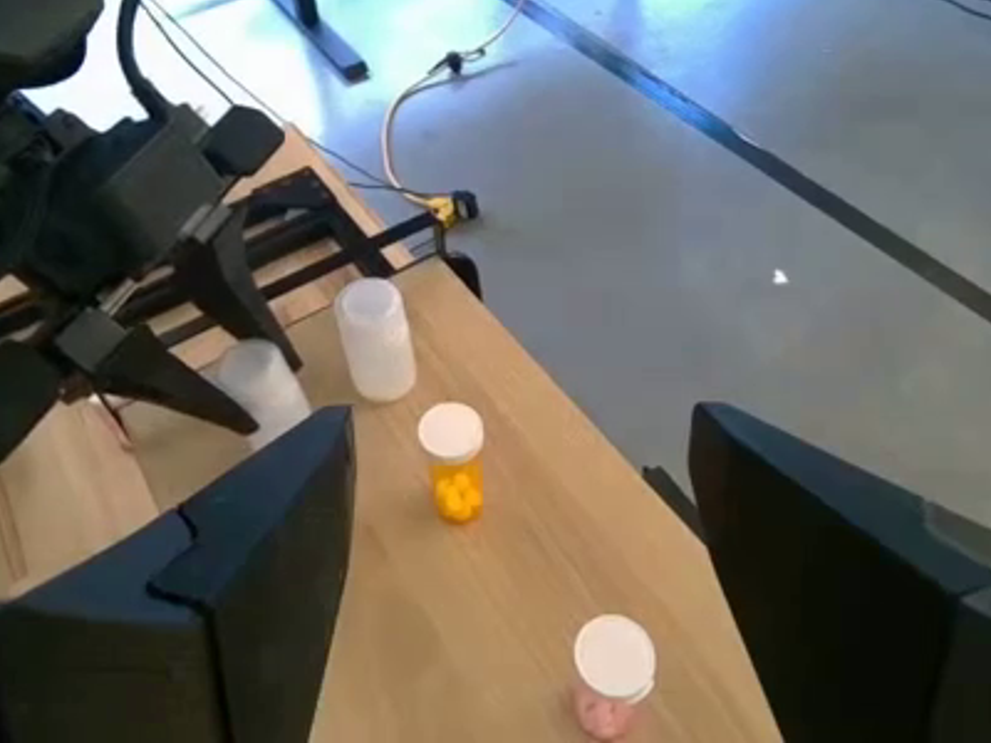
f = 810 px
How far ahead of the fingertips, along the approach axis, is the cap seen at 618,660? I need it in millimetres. 106
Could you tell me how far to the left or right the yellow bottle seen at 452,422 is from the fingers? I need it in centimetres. 1.4 left
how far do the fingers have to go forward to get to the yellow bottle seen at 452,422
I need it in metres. 0.191
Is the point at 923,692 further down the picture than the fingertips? yes
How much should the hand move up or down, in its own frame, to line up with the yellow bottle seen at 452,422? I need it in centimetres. 10.6 down
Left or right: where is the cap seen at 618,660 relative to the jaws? right
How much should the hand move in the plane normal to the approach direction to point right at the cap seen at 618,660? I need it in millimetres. 40 right; 145 down
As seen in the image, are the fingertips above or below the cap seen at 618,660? above
